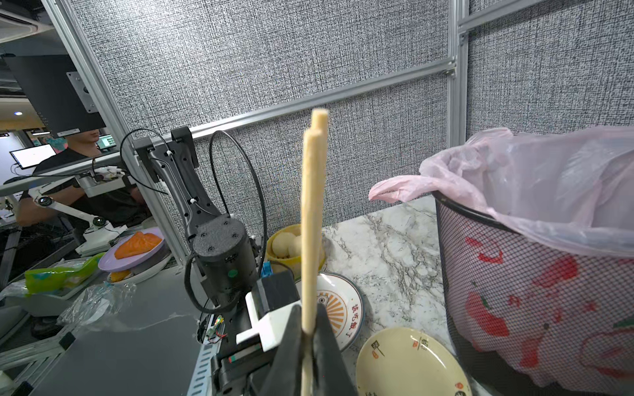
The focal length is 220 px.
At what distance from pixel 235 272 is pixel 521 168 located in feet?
1.233

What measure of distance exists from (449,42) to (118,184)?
3.876 feet

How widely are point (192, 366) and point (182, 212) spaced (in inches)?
12.39

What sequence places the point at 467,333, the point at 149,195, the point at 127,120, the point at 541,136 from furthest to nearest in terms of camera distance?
the point at 149,195 > the point at 127,120 > the point at 467,333 > the point at 541,136

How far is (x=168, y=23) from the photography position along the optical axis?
0.582 meters

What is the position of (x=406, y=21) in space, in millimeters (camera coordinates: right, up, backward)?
(292, 474, -661)

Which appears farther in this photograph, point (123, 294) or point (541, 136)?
point (123, 294)

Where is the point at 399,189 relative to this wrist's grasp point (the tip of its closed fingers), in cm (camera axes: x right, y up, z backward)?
(11.3, 5.4, -18.2)

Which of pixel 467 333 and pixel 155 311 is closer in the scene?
pixel 467 333

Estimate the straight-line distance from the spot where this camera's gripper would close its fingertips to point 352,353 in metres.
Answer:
0.373

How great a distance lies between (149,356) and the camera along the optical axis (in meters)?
0.480

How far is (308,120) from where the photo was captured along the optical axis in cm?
72.0

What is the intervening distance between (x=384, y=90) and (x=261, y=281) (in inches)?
28.31

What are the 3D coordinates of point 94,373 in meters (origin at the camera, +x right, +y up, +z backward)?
(-0.457, -0.363, -0.474)

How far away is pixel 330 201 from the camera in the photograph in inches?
32.51

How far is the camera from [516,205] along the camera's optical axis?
0.297 m

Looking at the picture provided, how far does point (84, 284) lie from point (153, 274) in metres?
0.354

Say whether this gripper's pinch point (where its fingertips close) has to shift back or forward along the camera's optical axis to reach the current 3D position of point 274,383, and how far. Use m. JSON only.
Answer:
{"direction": "back", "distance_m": 0.036}

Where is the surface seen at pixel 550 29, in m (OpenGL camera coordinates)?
(0.538, 0.337, -0.492)

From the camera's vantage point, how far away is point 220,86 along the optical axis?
64.7 centimetres

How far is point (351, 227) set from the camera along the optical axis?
2.441ft

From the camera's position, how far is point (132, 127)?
2.124 feet

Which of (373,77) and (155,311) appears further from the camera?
(373,77)

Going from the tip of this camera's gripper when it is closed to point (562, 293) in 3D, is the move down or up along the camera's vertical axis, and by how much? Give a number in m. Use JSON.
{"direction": "down", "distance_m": 0.034}

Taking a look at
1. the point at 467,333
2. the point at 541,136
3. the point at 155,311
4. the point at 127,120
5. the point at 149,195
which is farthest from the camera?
the point at 149,195

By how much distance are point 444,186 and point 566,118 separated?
52.9cm

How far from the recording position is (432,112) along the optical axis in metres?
0.768
